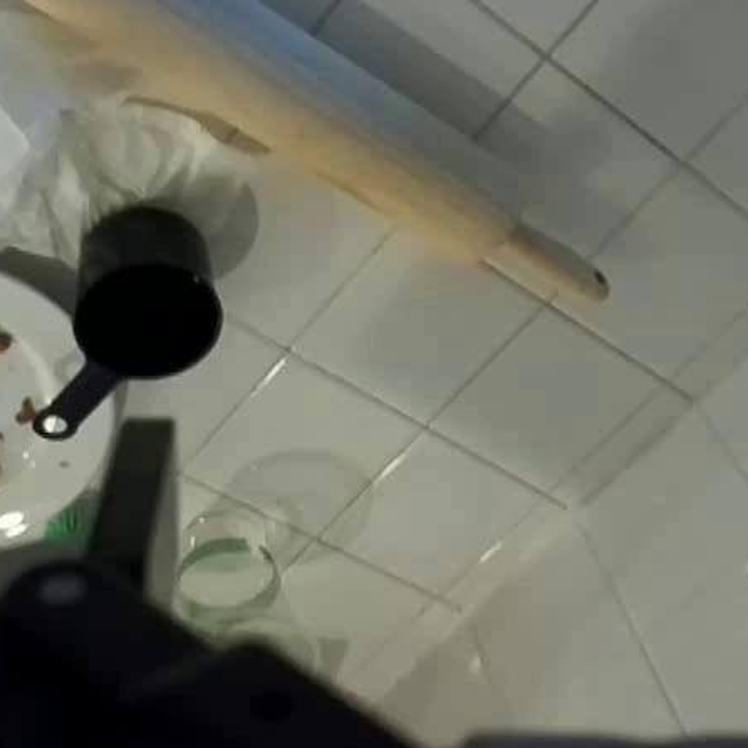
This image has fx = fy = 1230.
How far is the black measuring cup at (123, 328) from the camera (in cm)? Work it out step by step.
Actual span ≈ 7.2 cm
Opposite edges: (74, 315), (209, 351)
Apparent span = √((209 - 74)² + (351 - 315)²) = 140 px
Distance = focal length · actual span / apparent span = 1230 · 7.2 / 140 = 63.3 cm
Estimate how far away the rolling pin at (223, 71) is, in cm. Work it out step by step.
Actual span ≈ 5.9 cm
Opposite edges: (197, 112), (265, 6)
Apparent span = √((265 - 197)² + (112 - 6)²) = 126 px
Distance = focal length · actual span / apparent span = 1230 · 5.9 / 126 = 57.6 cm
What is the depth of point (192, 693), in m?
0.093
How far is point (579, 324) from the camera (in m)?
0.761
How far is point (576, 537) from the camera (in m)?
0.835
